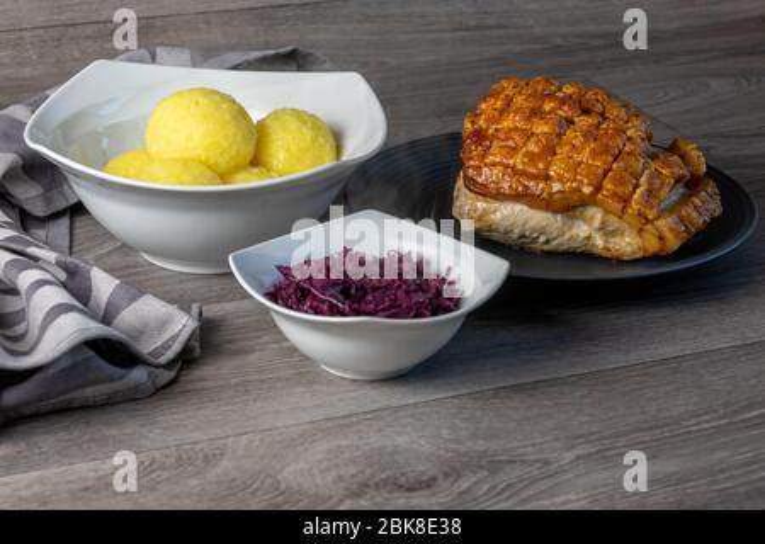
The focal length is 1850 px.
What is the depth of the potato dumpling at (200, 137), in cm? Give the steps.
Edge pixels: (143, 134), (257, 134)
Actual size ≈ 7.2 cm
Size in pixels = 257 - 143 = 114 px
Depth = focal length * actual size / size in pixels = 1850 * 7.2 / 114 = 116.8 cm
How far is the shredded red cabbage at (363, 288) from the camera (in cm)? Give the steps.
Edge pixels: (266, 296), (460, 297)
Actual size ≈ 11.3 cm
Size in pixels = sqrt((460 - 266)^2 + (297 - 296)^2) = 194 px
Depth = focal length * actual size / size in pixels = 1850 * 11.3 / 194 = 107.8 cm
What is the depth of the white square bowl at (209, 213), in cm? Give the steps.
Edge pixels: (22, 134), (380, 150)
Actual size ≈ 23.3 cm
Size in pixels = sqrt((380 - 22)^2 + (150 - 134)^2) = 358 px
Depth = focal length * actual size / size in pixels = 1850 * 23.3 / 358 = 120.4 cm
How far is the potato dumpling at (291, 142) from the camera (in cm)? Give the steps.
Edge pixels: (255, 145), (337, 145)
Actual size ≈ 5.3 cm
Size in pixels = 337 - 255 = 82 px
Depth = focal length * actual size / size in pixels = 1850 * 5.3 / 82 = 119.6 cm
